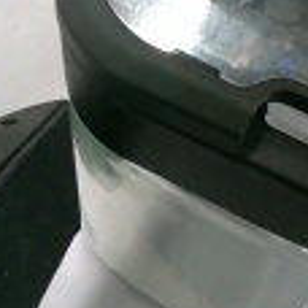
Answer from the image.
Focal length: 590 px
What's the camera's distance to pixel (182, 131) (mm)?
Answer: 70 mm
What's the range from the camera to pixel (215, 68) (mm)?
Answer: 68 mm
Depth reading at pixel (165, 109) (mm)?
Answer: 69 mm
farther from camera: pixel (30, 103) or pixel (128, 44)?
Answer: Pixel (30, 103)
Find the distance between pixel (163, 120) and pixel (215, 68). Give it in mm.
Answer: 9 mm
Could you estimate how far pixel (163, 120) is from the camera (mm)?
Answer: 70 mm
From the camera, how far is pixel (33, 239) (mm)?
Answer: 87 mm
